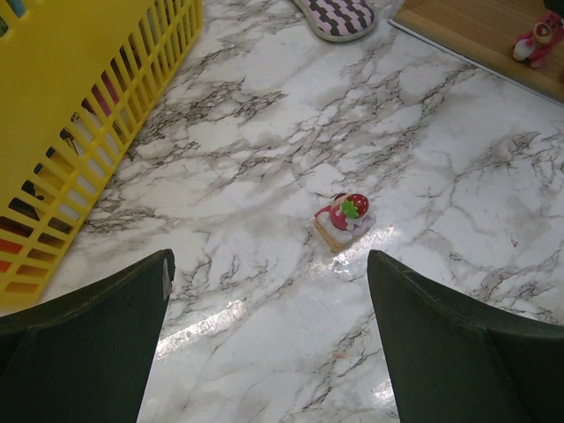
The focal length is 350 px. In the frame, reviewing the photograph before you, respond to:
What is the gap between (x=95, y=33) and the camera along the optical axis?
0.833ft

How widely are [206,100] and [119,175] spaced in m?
0.132

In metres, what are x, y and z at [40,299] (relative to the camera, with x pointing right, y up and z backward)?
(-0.227, -0.078, -0.319)

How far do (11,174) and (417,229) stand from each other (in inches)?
13.84

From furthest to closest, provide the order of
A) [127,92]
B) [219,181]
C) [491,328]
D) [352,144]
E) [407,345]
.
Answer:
[352,144] → [219,181] → [127,92] → [407,345] → [491,328]

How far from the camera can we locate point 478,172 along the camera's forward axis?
1.279ft

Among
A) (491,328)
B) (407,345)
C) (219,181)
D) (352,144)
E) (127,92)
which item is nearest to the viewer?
(491,328)

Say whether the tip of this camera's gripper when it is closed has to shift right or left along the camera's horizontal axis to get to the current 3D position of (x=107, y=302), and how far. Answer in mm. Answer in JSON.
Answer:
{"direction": "left", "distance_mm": 43}

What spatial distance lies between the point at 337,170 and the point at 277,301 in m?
0.157

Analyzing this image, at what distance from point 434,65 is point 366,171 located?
18.8 centimetres

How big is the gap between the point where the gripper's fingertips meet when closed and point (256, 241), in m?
0.201

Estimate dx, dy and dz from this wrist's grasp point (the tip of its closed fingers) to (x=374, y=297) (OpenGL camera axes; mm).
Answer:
(43, -14, 10)

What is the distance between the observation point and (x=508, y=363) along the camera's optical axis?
5.7 centimetres

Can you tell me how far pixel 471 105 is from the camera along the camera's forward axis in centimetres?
42.3

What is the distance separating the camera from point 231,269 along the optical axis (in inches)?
13.32

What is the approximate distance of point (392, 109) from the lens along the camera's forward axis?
1.363ft

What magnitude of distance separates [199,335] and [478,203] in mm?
321

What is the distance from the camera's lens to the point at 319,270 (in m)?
0.342

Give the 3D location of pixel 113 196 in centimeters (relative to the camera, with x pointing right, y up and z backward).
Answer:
(-17.9, 2.1, -36.0)

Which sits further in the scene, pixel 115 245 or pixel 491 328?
pixel 115 245

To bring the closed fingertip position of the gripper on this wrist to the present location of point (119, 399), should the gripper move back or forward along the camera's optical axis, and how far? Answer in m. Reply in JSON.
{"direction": "back", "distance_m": 0.047}

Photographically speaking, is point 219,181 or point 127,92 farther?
point 219,181

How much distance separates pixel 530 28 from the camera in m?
0.459

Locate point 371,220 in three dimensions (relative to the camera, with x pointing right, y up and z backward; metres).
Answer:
(0.084, -0.005, -0.333)

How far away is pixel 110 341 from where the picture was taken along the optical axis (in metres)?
0.097

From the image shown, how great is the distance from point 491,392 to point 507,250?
35.4cm

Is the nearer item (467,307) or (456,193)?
(467,307)
